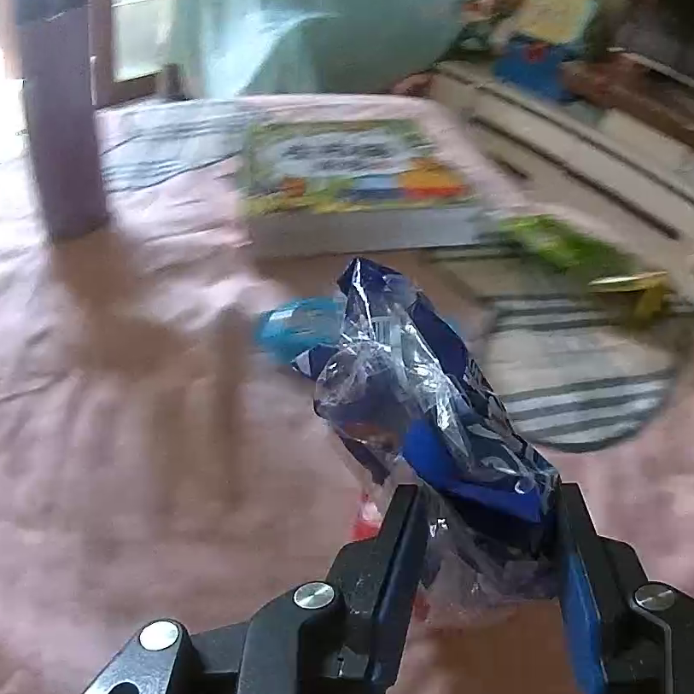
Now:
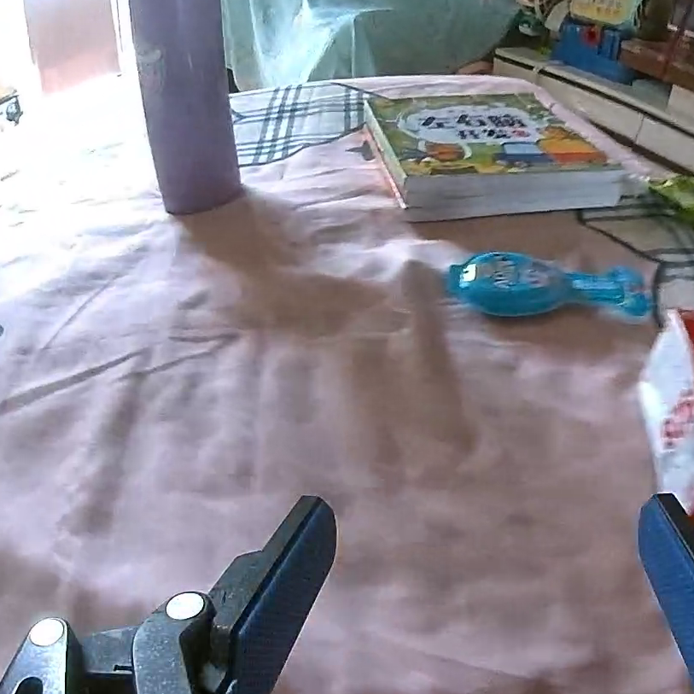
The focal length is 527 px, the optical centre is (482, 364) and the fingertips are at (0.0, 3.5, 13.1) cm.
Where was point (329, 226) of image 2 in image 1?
[173, 262]
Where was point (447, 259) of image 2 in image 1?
[266, 304]
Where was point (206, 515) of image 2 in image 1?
[17, 545]
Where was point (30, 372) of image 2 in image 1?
out of view
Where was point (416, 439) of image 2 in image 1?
[192, 493]
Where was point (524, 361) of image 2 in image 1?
[312, 419]
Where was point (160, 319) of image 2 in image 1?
[10, 352]
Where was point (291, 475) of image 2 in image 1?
[82, 517]
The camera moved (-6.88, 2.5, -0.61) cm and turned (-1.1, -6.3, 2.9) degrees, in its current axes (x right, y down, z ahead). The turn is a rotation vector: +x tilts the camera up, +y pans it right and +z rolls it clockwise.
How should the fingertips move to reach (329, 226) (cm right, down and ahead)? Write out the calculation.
In image 1: (173, 262)
Lens distortion: too large to triangulate
Depth ≈ 30.4 cm
Right of the camera ≈ -9.3 cm
Down from the camera ≈ -8.4 cm
From the fingertips = (right, down, depth) - fingertips = (-9.3, -8.4, 30.4) - (0.0, 3.5, 13.1) = (-9.3, -11.9, 17.3) cm
Would closing now pinch that exact spot? no
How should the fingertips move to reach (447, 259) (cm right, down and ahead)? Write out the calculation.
In image 1: (266, 304)
Lens distortion: too large to triangulate
Depth ≈ 28.7 cm
Right of the camera = (x - centre x) · depth / focal length = (447 - 482) · 28.7 / 527 = -1.9 cm
Down from the camera = (y - centre y) · depth / focal length = (259 - 364) · 28.7 / 527 = -5.7 cm
From the fingertips = (right, down, depth) - fingertips = (-1.9, -5.7, 28.7) - (0.0, 3.5, 13.1) = (-1.9, -9.2, 15.6) cm
Would closing now pinch that exact spot? no
